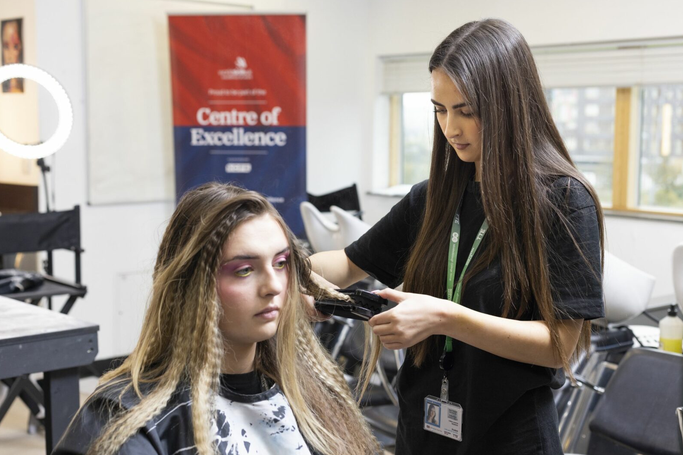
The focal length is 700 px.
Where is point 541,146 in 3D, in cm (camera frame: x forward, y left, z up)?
(128, -36, 15)

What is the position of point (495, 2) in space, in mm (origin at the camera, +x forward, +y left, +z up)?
(4455, -974, 1421)

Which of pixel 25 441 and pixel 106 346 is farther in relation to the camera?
pixel 106 346

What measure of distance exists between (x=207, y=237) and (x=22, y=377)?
232 centimetres

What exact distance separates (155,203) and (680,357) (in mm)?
3353

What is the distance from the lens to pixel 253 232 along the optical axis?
1.10 metres

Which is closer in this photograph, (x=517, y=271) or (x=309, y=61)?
(x=517, y=271)

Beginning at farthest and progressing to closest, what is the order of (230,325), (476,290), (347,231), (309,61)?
(309,61) > (347,231) > (476,290) > (230,325)

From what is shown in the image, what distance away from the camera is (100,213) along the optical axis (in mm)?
4210

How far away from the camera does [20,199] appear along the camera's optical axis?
4077 mm

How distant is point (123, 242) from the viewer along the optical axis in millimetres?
4312

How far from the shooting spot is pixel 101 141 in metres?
4.16

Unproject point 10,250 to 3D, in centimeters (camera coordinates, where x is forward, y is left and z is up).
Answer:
(315, 148, -10)

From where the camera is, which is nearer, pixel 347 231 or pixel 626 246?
pixel 347 231

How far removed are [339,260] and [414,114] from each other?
389 centimetres

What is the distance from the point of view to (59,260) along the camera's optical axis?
13.4 ft

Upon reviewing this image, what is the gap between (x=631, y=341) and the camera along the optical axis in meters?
2.49

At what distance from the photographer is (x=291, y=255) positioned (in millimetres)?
1179

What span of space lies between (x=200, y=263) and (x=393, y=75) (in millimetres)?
4406

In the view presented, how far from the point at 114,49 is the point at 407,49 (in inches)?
80.0

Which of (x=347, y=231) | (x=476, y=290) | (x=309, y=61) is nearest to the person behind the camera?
(x=476, y=290)

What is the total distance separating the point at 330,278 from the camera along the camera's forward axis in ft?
5.02

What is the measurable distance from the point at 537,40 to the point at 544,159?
10.9 feet
